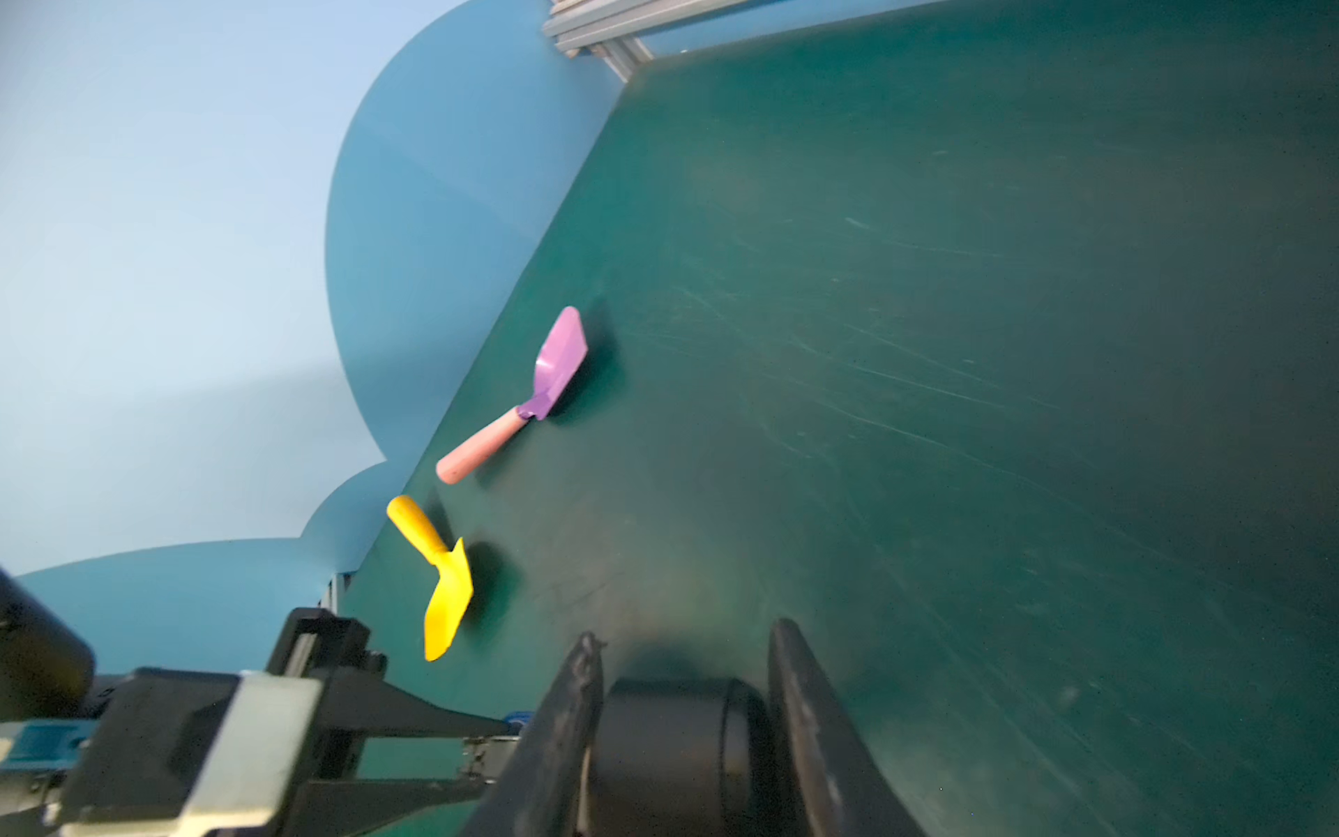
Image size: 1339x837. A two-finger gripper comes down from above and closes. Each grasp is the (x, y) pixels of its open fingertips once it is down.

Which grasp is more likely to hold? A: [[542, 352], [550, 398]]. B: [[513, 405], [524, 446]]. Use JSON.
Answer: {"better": "B", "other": "finger_hits_object"}

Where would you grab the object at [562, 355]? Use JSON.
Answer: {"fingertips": [[524, 393], [532, 444]]}

